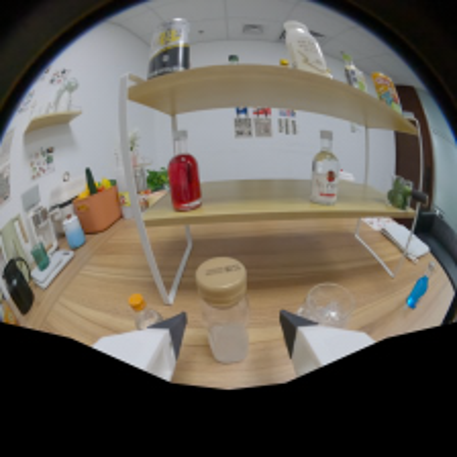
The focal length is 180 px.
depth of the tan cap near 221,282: 12.1cm
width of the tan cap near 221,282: 3.5cm
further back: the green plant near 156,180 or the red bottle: the green plant
